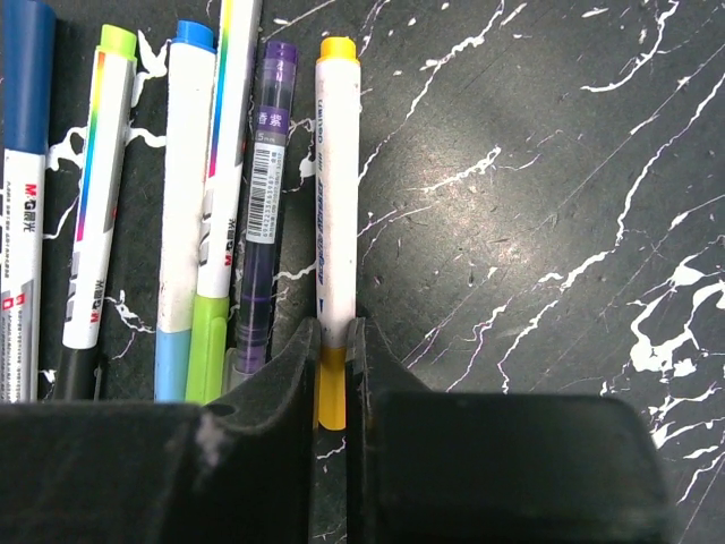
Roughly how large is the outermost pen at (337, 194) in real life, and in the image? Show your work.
Real span ≈ 12.3 cm
Opposite edges: (336, 431), (338, 36)
Span in the image = √((338 − 336)² + (431 − 36)²) = 395 px
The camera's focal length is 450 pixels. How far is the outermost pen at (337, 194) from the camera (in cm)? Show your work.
Distance from the camera = focal length × real span ÷ span in the image = 450 × 12.3 ÷ 395 = 14.0 cm
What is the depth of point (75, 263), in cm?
14.0
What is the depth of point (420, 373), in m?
0.16
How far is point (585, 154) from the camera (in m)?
0.14
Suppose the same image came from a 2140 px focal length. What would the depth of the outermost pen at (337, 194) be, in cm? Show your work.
Distance from the camera = focal length × real span ÷ span in the image = 2140 × 12.3 ÷ 395 = 66.6 cm
